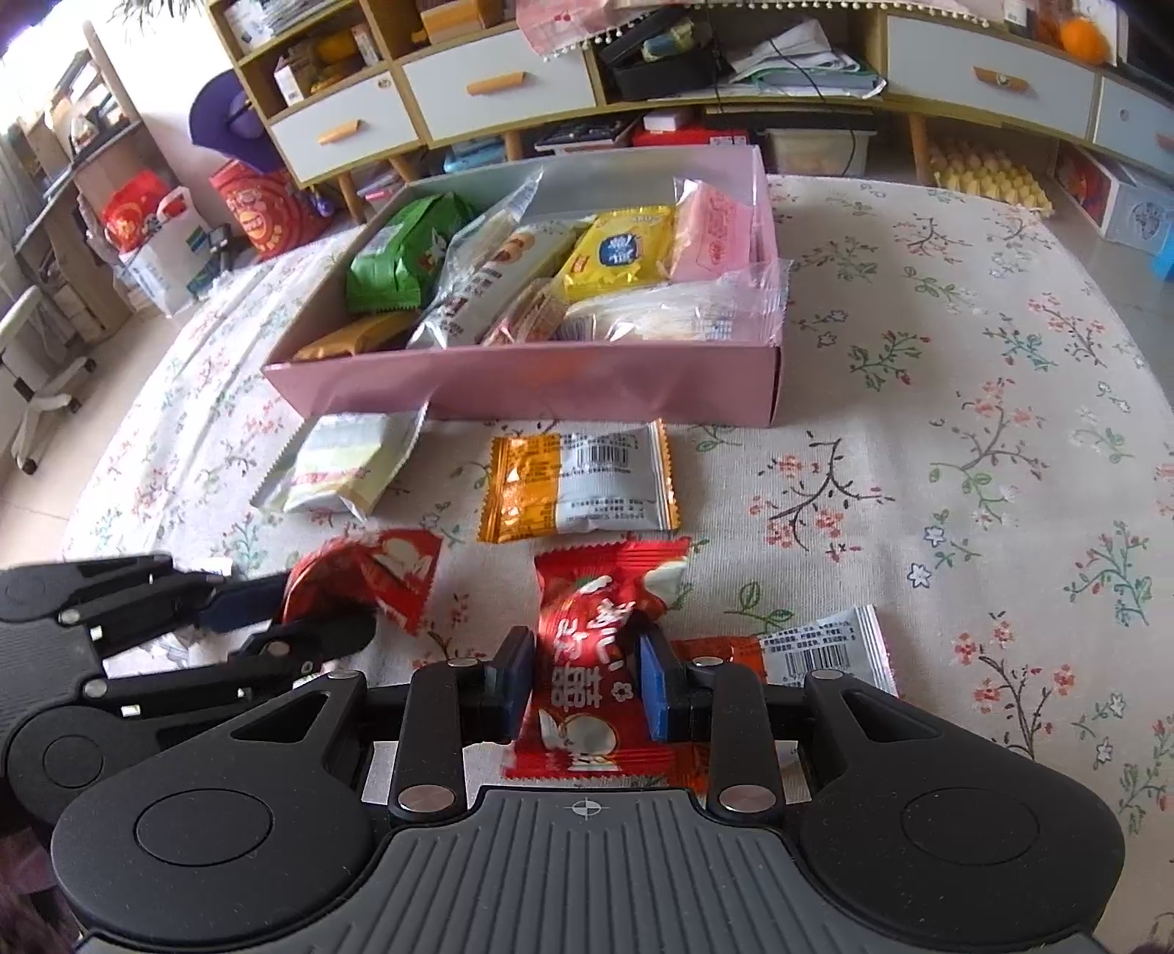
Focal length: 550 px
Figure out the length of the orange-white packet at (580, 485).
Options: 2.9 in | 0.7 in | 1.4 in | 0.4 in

2.9 in

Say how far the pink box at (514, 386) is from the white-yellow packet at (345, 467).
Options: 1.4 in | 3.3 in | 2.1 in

3.3 in

